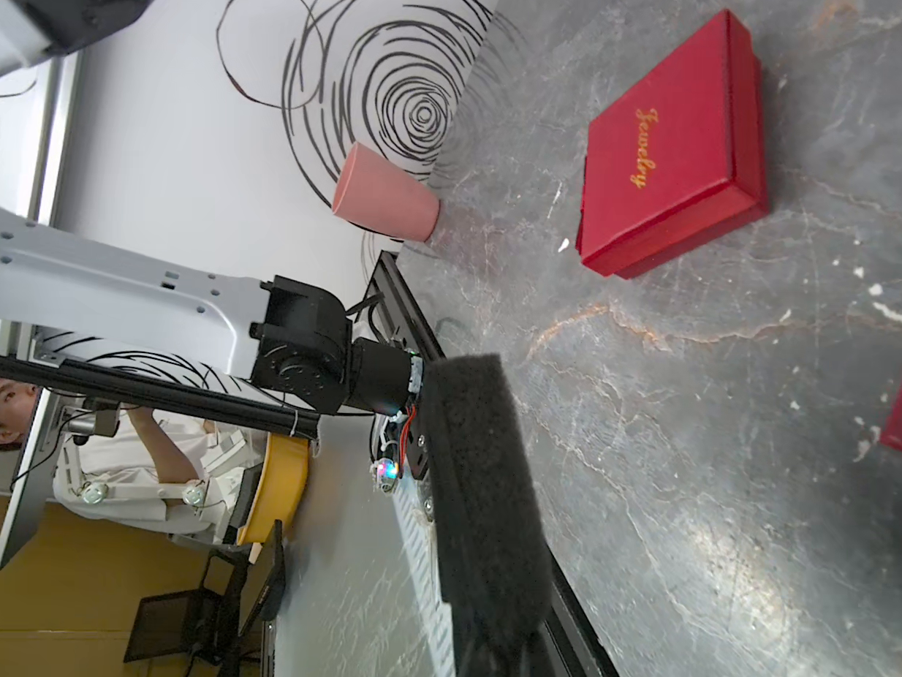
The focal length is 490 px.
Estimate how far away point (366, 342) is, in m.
0.458
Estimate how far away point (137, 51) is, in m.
0.544
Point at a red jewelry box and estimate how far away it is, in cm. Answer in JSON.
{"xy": [677, 179], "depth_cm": 21.2}
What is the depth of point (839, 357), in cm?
17.4
